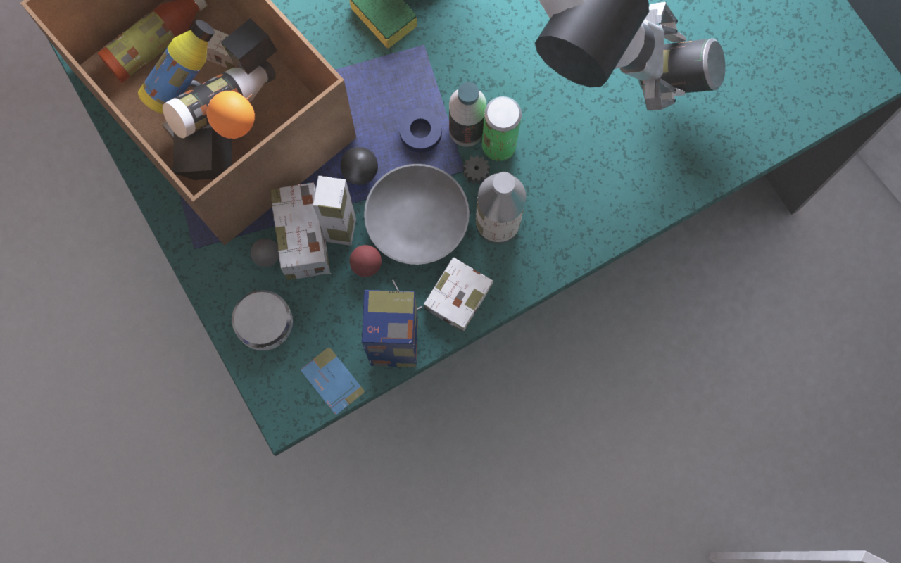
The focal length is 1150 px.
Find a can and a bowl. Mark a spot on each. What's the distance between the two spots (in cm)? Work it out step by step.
Can: at (501, 128), depth ≈ 162.7 cm
Bowl: at (417, 214), depth ≈ 172.9 cm
Difference across the image ≈ 16.9 cm
Depth difference = 172.9 − 162.7 = 10.2 cm
Straight-line distance = √(difference across the image² + depth difference²) = √(16.9² + 10.2²) = 19.7 cm
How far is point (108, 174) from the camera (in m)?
2.435
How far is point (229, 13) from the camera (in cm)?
180.6
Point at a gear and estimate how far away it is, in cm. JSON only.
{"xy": [479, 167], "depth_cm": 173.0}
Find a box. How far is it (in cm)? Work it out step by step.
Location: (298, 232)
Opposite edges: (292, 185), (306, 276)
Apparent span = √((306 − 292)² + (276 − 185)²) = 92 px
True span ≈ 13.4 cm
Depth = focal length × true span ÷ apparent span = 1150 × 13.4 ÷ 92 = 167.5 cm
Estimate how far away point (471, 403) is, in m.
2.324
